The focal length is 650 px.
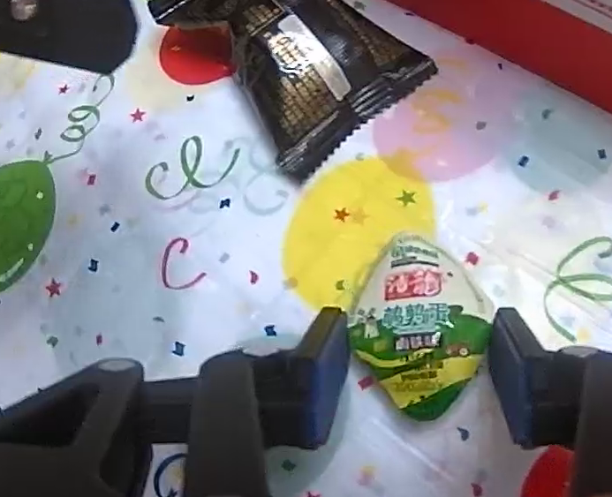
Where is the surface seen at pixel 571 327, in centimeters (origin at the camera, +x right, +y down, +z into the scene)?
(7.0, 2.2, 16.4)

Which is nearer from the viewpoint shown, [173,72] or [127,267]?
[127,267]

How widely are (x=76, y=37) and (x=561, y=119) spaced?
5.45 inches

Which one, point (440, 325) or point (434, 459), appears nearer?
point (440, 325)

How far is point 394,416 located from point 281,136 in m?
0.085

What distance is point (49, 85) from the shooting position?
0.773 ft

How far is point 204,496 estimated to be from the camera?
65mm

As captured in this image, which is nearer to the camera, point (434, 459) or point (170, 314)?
point (434, 459)

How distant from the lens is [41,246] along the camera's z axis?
20.9cm

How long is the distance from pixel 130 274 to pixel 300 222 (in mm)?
55

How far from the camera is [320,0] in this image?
0.627 ft

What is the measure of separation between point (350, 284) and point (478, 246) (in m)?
0.037

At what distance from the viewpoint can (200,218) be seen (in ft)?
0.656

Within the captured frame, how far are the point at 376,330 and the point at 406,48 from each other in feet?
0.311

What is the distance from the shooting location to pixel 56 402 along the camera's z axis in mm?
85

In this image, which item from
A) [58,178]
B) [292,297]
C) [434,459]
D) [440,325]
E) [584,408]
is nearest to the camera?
[584,408]

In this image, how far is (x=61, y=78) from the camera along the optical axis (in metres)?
0.235

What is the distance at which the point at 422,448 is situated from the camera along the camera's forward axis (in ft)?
0.532

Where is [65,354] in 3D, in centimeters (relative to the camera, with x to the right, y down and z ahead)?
(-7.5, 3.4, 19.4)

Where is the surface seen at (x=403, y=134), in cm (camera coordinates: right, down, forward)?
(2.9, -3.4, 19.5)

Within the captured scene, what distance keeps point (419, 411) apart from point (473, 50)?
11.7 cm

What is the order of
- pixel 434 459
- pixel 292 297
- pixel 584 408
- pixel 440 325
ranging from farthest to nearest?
pixel 292 297 > pixel 434 459 > pixel 440 325 > pixel 584 408

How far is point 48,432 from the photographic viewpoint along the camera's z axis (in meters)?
0.083
